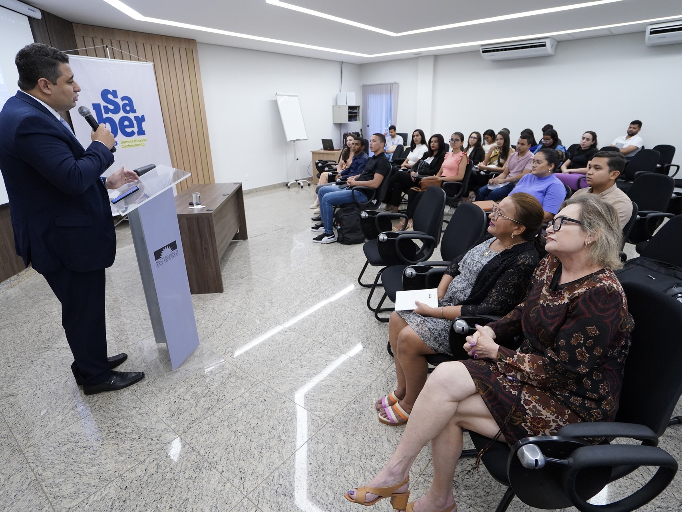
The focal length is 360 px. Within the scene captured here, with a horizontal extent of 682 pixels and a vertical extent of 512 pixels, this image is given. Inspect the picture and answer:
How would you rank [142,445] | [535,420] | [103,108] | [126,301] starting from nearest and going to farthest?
[535,420] → [142,445] → [126,301] → [103,108]

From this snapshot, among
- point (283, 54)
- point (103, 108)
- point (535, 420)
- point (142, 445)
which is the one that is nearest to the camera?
point (535, 420)

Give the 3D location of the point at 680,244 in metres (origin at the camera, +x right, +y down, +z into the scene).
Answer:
(2.03, -0.07, 2.15)

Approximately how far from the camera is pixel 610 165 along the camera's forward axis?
2.68 m

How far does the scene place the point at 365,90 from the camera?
10550mm

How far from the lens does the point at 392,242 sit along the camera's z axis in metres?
2.71

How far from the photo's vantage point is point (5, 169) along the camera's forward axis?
1.67 meters

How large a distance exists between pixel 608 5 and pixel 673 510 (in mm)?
5918

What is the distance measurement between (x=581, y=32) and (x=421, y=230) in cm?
629

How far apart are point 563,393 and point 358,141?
4.27 m

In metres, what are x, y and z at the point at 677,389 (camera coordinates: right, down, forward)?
(0.97, 0.38, 1.04)

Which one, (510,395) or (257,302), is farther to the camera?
(257,302)

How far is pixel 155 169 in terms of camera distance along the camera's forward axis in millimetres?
2277

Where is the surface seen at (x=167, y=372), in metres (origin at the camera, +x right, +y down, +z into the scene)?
(-1.10, 0.73, 2.30)

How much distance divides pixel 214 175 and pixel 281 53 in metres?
3.13

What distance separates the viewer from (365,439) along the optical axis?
1.79 m

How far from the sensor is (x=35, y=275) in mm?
3784

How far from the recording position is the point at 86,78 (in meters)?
4.74

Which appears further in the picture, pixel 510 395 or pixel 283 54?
pixel 283 54

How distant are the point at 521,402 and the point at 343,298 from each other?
207 centimetres

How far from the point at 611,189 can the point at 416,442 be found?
258 centimetres

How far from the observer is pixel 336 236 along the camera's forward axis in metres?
4.77

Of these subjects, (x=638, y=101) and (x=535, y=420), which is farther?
(x=638, y=101)
